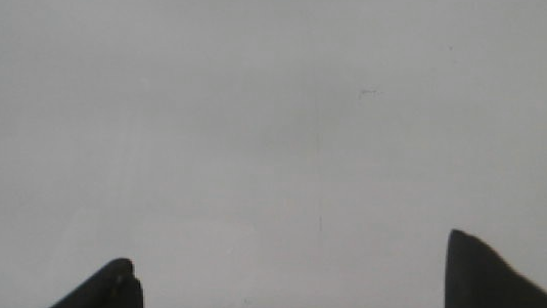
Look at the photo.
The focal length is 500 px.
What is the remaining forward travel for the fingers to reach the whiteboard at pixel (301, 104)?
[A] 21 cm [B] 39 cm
[A]

